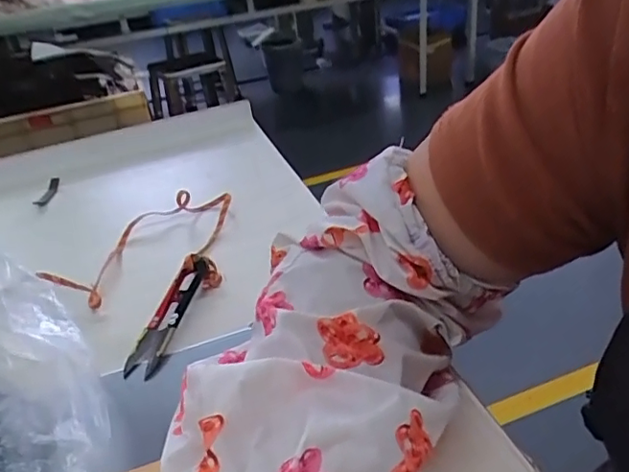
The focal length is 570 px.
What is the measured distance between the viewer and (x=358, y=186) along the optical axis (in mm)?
297

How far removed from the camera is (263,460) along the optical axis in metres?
0.200

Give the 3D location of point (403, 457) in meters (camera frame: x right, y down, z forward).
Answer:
(0.033, 0.081, 0.209)

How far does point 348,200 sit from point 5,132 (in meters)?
1.985

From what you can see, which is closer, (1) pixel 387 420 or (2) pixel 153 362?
(1) pixel 387 420

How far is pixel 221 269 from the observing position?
1.386 ft

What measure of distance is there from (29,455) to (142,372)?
0.287 ft

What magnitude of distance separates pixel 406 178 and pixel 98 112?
1.987 meters

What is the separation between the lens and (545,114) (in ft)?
0.732

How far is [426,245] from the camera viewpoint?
26.8 centimetres

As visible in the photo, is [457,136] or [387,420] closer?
[387,420]

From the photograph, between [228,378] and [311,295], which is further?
[311,295]

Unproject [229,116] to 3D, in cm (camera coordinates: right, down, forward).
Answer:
(-9.8, -13.8, 65.9)

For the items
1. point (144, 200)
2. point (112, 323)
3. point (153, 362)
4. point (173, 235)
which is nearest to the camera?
point (153, 362)

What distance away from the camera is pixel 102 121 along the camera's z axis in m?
2.145

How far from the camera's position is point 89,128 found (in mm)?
2126

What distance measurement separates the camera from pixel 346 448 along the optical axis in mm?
202

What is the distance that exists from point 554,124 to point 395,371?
0.406 ft

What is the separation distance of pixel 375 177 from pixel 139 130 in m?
0.410

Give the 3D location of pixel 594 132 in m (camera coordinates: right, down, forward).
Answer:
(0.103, -0.038, 0.211)

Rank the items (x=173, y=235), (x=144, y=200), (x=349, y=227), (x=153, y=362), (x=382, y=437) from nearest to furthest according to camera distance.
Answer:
1. (x=382, y=437)
2. (x=349, y=227)
3. (x=153, y=362)
4. (x=173, y=235)
5. (x=144, y=200)

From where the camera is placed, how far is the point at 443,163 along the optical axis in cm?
26.5

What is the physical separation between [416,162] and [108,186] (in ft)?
1.206
